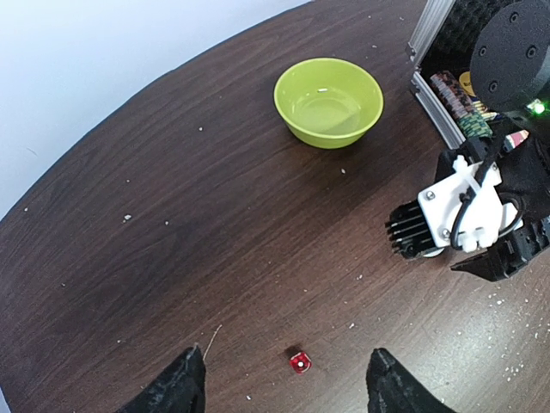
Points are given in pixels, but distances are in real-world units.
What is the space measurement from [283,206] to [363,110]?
0.464ft

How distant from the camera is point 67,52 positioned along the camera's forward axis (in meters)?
0.255

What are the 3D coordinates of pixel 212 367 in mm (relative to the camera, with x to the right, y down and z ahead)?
(-68, 149, 251)

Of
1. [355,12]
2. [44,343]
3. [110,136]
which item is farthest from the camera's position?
[355,12]

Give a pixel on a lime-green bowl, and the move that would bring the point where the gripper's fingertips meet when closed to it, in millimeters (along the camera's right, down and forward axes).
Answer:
(328, 101), offset (54, -188, 230)

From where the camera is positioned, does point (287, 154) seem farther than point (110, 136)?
No

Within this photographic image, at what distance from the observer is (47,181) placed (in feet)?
1.107

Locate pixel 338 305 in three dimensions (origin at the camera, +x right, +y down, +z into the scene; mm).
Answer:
(53, 85, 263)

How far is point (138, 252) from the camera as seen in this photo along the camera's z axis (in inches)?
11.52

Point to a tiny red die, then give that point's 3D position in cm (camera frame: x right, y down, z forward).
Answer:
(298,360), at (1.5, 13.3, 24.3)

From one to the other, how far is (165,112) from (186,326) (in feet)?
0.891

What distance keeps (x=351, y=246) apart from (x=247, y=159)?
0.483ft

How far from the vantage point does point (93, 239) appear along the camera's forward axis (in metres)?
0.302

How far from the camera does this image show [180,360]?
8.0 cm

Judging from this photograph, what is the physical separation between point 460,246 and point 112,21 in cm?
42.9

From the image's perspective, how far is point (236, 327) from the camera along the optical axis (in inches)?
10.33

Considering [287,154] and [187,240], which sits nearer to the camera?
[187,240]

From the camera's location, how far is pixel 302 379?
24.2cm

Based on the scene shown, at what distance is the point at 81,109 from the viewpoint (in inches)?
12.95
